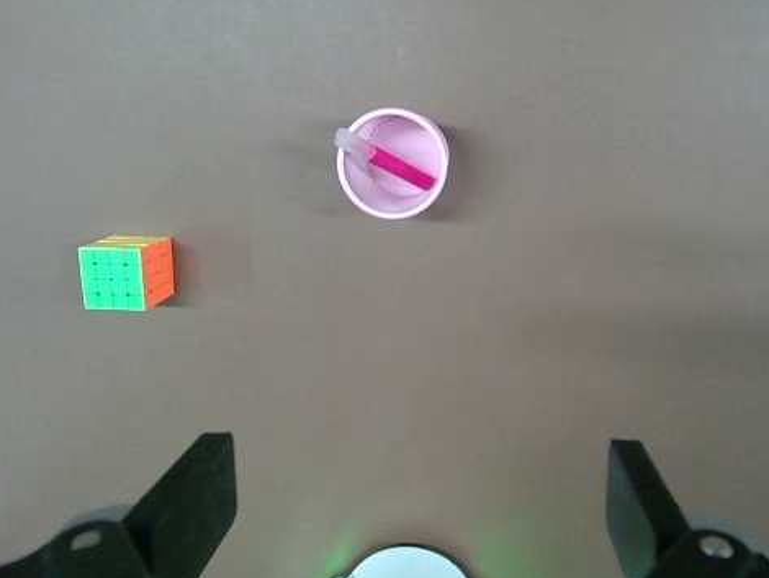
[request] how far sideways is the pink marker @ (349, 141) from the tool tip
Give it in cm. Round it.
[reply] Left 8 cm.
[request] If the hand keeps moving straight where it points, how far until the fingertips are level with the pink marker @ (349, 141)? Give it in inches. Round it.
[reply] 14 in.
